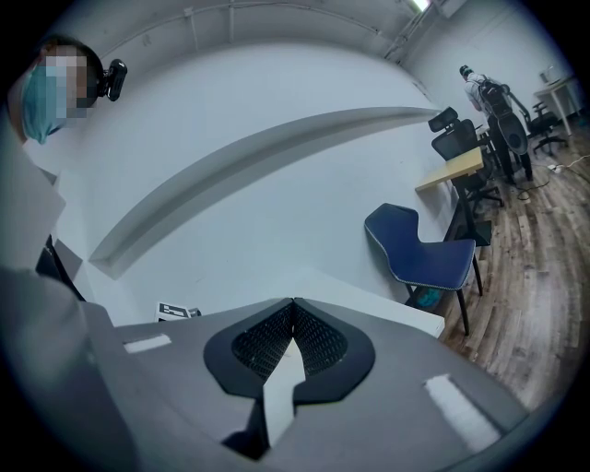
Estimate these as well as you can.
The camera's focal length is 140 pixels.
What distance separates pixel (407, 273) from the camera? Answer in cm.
68.4 cm.
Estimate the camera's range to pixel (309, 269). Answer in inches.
28.1 in.
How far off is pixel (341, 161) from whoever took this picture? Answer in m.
0.836 m.
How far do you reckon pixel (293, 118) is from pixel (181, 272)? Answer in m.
0.977 m.
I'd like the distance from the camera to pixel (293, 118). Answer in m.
0.614 m.
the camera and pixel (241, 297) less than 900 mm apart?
Yes.
